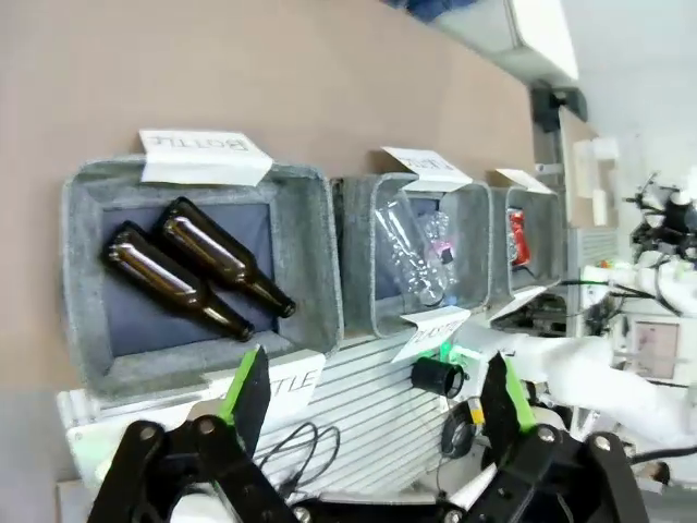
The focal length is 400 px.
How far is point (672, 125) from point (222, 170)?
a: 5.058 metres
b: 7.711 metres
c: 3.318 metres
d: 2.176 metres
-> c
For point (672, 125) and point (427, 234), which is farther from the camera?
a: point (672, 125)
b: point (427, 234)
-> a
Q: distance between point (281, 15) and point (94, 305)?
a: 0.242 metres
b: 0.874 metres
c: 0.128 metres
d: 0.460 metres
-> d
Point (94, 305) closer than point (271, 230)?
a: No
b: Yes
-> b
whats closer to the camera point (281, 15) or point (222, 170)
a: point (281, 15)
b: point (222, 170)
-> b
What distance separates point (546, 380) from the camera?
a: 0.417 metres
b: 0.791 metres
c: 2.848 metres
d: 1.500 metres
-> b
